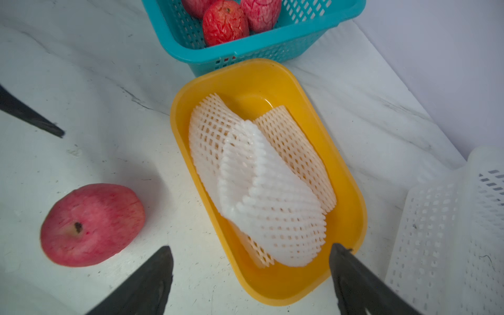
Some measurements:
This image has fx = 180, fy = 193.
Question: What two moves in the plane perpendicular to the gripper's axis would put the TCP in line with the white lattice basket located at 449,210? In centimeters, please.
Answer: Right: 23.5 cm; down: 6.2 cm.

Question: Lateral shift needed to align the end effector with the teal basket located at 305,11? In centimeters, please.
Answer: Right: 9.1 cm.

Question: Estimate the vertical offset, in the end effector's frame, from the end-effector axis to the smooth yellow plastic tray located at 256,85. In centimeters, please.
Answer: Up: 5.5 cm.

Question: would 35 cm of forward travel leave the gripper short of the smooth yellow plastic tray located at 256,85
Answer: No.

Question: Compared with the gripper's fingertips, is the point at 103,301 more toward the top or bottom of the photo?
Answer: Bottom.

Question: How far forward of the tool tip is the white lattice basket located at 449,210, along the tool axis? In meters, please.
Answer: 0.098 m.

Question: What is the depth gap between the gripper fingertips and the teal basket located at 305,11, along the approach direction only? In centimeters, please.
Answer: 29.9 cm.

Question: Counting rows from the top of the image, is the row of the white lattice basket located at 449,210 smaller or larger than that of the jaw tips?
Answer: Smaller.

